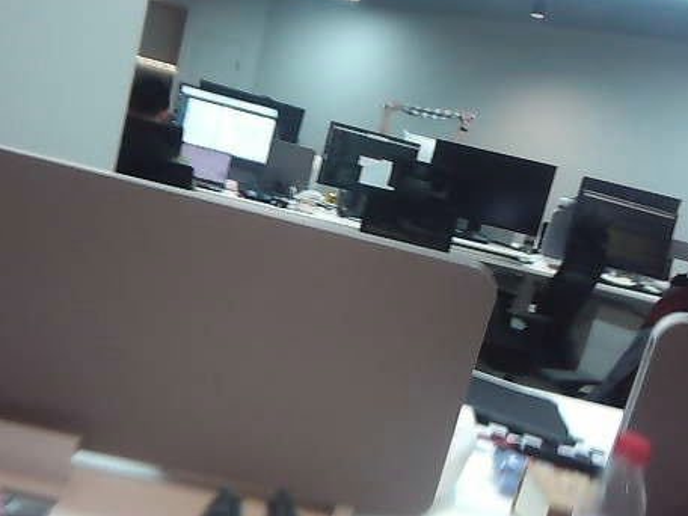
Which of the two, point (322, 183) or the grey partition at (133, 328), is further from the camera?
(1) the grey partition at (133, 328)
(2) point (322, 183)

(2)

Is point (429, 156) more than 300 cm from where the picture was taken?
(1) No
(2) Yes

(2)

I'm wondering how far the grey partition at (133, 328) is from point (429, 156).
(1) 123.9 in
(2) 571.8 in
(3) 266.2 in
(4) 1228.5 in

(1)

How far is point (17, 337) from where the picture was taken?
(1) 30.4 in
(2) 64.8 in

(1)

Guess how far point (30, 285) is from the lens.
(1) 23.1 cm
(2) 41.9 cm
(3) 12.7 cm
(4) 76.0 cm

(4)

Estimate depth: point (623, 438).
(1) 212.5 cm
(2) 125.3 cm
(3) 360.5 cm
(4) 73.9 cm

(4)

